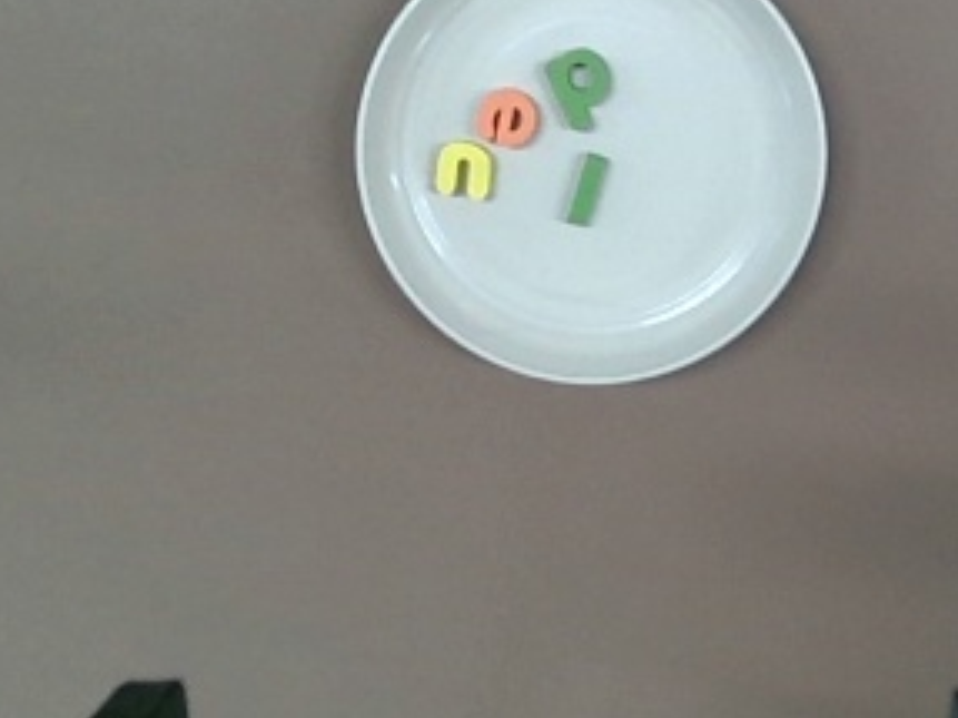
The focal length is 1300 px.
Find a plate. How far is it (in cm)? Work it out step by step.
Position in the image: (602, 252)
Endpoints: (358, 151), (826, 151)
Span in pixels = 826 - 358 = 468 px
Real span ≈ 19.7 cm
Depth = focal length × real span / span in pixels = 1300 × 19.7 / 468 = 54.7 cm
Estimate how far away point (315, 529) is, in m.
0.604
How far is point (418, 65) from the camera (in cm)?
54.8
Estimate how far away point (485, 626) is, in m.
0.614
